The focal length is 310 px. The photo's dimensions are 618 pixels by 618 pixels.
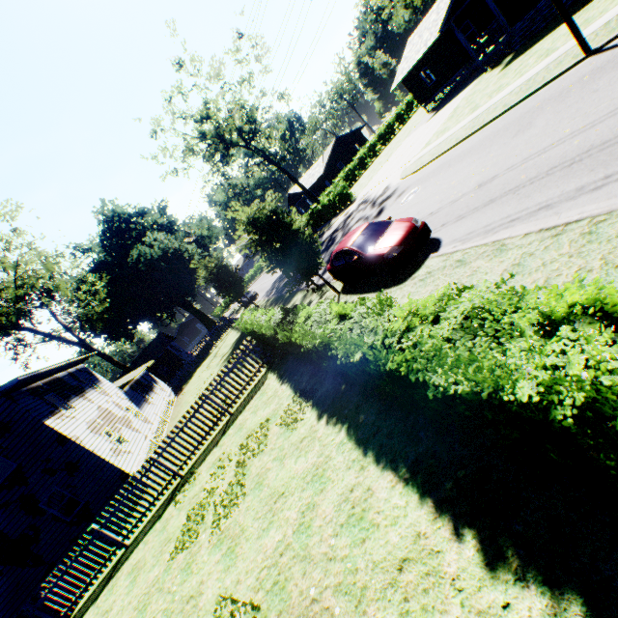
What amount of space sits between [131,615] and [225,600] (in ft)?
15.7

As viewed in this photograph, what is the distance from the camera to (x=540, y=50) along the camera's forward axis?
15367 mm

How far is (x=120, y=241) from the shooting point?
54875 millimetres

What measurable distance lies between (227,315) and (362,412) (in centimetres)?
5888

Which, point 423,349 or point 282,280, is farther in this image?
point 282,280

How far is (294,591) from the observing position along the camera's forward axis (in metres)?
4.73

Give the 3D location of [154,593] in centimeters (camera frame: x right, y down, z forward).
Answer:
(-404, 742, 806)

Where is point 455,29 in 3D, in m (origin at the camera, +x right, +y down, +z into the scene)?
(10.39, -19.86, 21.95)

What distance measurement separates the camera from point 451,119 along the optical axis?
2111 centimetres

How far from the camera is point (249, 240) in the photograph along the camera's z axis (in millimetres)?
11844

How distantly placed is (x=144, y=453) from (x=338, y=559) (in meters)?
18.4

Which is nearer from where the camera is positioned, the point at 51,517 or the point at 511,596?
the point at 511,596

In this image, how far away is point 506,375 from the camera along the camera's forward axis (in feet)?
7.97

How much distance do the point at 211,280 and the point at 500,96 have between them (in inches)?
977

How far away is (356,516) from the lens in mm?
4793

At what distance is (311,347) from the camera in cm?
664

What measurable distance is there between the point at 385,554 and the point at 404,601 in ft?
1.78

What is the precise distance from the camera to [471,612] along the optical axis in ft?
9.80

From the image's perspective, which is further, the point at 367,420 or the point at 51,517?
the point at 51,517

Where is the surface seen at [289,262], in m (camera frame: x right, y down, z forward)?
(-0.73, -1.74, 11.46)

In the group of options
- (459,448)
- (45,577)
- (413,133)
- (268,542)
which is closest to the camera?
(459,448)

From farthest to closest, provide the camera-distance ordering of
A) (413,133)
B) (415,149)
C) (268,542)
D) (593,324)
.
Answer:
(413,133), (415,149), (268,542), (593,324)

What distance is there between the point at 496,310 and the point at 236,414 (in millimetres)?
12171
